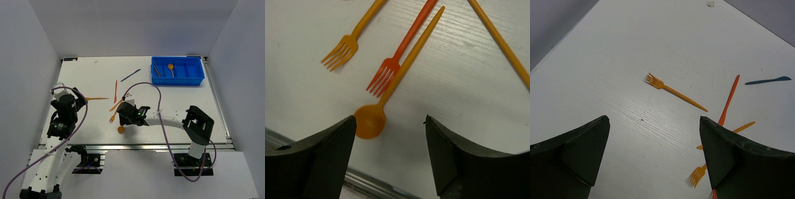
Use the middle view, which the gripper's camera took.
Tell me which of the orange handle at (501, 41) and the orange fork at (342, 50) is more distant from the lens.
orange fork
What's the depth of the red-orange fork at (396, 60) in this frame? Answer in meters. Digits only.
0.187
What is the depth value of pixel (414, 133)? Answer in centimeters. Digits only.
20.7
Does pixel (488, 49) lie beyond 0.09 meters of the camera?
yes
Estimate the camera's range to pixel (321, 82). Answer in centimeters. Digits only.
21.6
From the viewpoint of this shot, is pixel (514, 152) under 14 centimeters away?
no
